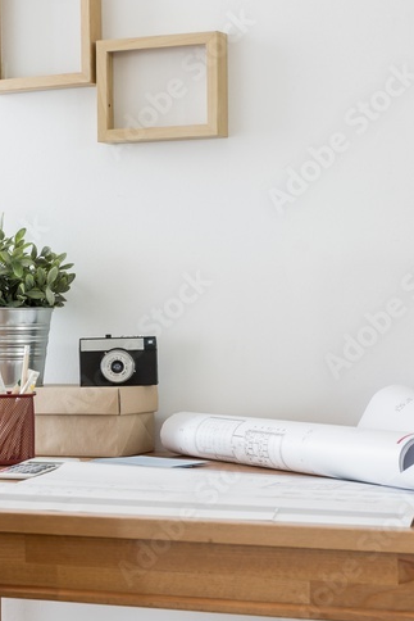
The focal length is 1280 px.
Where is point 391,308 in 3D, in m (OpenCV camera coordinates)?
(0.27, 0.00, 1.86)

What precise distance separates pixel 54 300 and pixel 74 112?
0.32 metres

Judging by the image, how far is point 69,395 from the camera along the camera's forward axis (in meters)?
1.81

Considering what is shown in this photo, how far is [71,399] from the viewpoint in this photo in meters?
1.80

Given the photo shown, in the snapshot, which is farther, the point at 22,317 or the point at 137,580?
the point at 22,317

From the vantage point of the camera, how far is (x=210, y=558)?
1.29 meters

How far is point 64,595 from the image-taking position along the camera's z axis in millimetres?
1360

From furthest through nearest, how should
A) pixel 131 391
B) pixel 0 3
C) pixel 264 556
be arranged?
pixel 0 3, pixel 131 391, pixel 264 556

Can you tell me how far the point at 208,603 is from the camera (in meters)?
1.29

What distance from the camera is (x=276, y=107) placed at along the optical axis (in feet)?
6.37

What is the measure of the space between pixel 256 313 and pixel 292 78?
1.17 ft

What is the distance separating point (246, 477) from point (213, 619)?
552 millimetres

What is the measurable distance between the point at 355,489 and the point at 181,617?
72cm

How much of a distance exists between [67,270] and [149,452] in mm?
379

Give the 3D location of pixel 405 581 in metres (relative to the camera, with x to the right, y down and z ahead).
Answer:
(0.19, 0.26, 1.20)

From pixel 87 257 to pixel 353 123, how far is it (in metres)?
0.49

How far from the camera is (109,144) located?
2.06 meters

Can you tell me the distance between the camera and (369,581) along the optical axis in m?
1.22

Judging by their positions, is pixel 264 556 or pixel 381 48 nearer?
pixel 264 556

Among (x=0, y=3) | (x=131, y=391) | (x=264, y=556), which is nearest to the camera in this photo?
(x=264, y=556)

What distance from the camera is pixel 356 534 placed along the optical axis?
1.21m

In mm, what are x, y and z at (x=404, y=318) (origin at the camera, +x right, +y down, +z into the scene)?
(287, 12, 1856)
